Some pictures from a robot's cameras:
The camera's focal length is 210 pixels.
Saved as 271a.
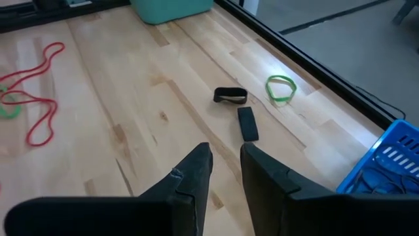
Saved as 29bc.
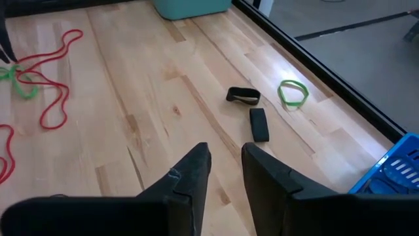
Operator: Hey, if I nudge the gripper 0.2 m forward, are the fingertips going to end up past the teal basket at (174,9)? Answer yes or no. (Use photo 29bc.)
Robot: No
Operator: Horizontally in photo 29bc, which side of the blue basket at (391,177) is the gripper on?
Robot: left
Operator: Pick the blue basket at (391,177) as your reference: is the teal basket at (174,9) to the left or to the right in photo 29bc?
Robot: left
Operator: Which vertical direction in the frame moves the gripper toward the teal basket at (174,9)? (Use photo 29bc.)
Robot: up
